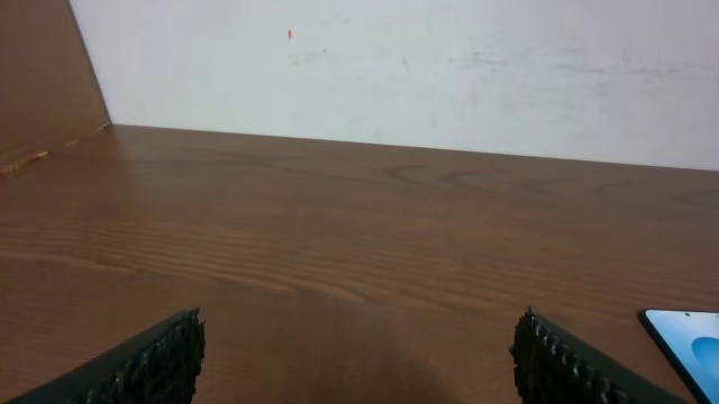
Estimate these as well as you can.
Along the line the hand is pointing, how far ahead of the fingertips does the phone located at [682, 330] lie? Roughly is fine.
About 6 inches
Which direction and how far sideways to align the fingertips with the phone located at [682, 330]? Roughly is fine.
Right: 10 inches
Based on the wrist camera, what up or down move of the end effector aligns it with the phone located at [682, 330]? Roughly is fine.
Down: 6 inches
